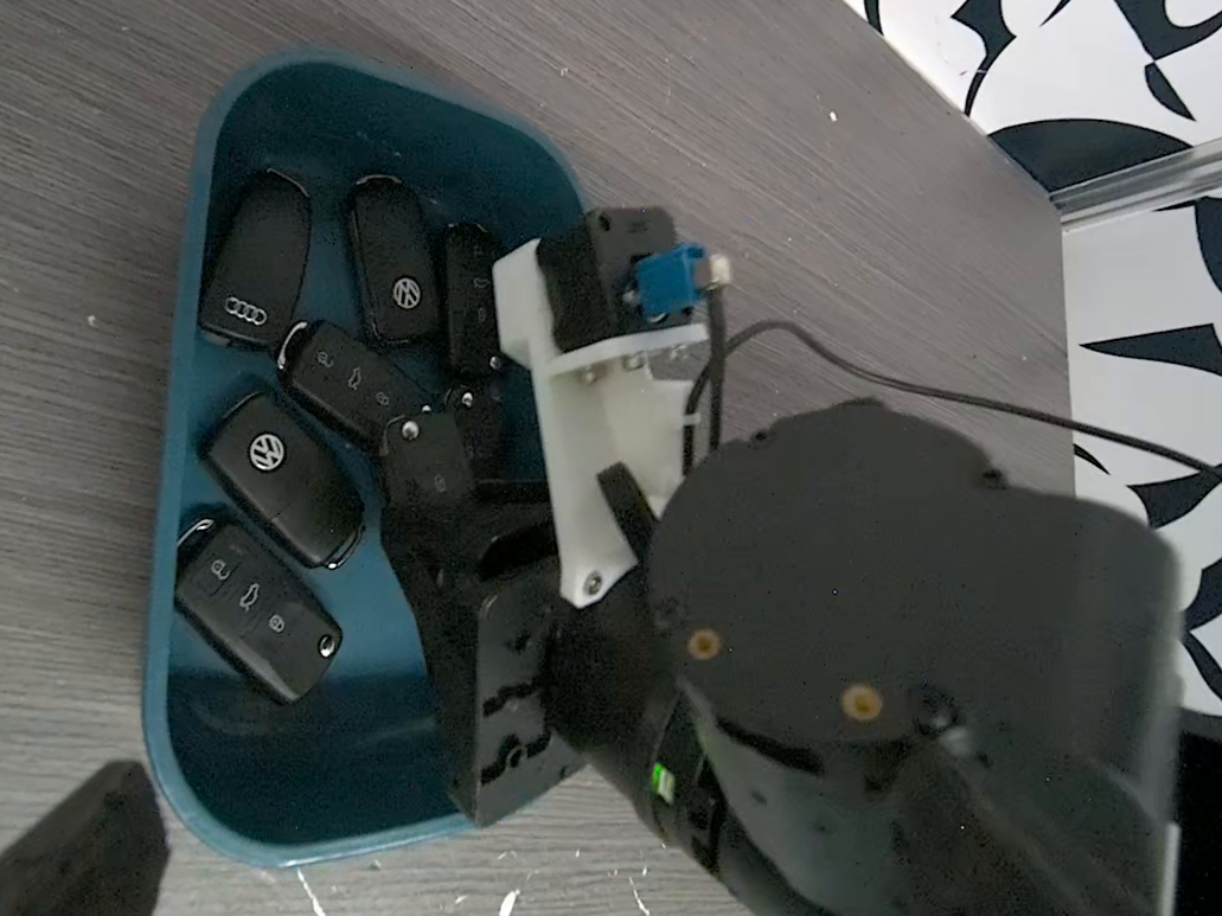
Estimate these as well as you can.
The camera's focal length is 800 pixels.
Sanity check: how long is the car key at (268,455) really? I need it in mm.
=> It's 66 mm long.
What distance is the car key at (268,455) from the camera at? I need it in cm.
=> Somewhere near 28.9 cm.
